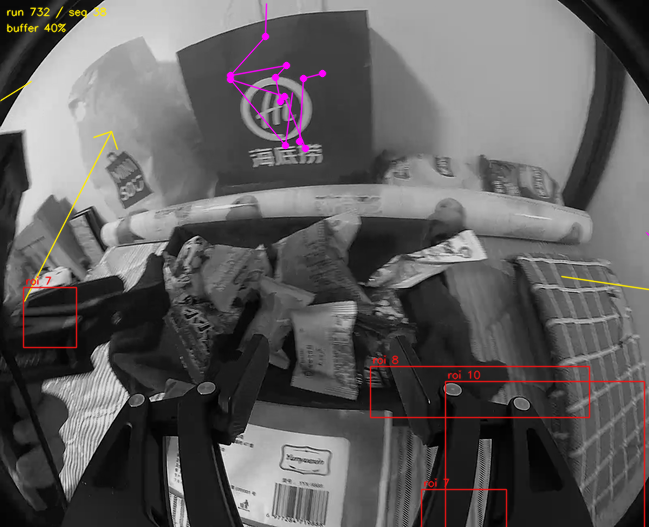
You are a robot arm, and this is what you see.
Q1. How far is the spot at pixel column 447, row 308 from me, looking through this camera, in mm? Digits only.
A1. 192

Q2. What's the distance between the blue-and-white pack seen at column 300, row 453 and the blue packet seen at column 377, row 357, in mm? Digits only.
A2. 90

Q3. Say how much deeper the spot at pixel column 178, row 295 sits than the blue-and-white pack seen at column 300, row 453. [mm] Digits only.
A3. 83

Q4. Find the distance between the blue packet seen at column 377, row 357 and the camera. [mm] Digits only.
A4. 175

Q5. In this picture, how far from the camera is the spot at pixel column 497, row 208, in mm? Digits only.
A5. 257

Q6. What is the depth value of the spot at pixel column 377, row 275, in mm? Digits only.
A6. 224

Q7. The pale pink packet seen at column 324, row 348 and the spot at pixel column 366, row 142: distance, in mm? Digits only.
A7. 237

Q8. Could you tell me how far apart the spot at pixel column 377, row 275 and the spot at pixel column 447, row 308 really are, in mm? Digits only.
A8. 70

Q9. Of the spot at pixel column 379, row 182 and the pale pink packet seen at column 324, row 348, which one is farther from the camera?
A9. spot at pixel column 379, row 182

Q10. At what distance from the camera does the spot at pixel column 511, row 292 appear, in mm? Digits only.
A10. 236

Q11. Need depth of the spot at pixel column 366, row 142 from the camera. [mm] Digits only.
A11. 268

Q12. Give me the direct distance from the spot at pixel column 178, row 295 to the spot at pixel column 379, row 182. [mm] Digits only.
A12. 284

